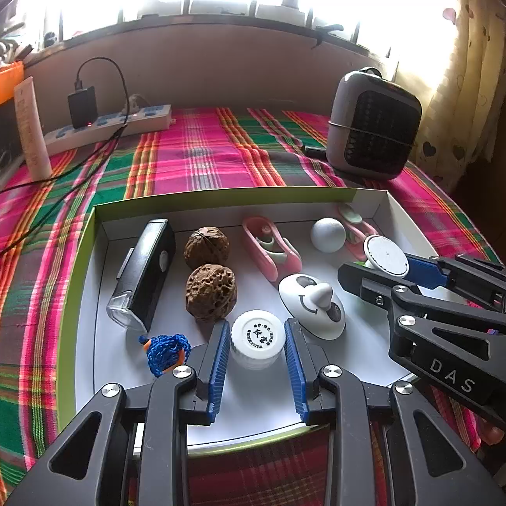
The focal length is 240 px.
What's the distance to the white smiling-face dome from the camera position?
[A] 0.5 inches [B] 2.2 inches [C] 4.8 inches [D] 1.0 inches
C
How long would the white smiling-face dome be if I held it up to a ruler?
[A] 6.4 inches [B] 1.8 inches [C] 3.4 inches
B
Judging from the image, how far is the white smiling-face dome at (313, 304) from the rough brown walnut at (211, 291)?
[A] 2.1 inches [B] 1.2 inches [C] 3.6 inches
A
